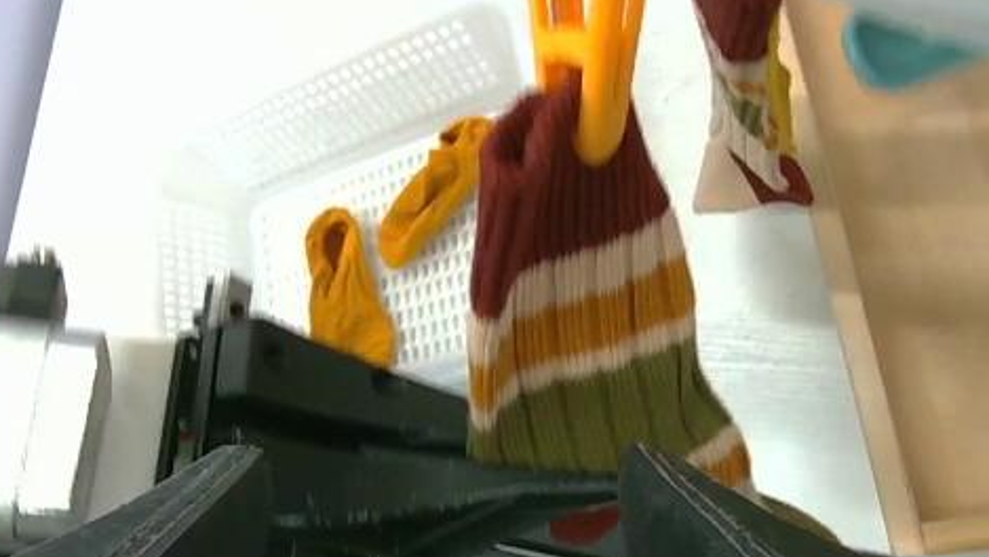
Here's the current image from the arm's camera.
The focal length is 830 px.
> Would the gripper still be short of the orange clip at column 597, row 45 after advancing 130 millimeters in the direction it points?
no
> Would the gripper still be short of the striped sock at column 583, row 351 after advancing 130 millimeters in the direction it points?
no
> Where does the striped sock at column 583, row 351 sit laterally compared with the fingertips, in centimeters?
3.7 centimeters to the right, approximately.
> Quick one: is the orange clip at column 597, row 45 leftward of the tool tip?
no
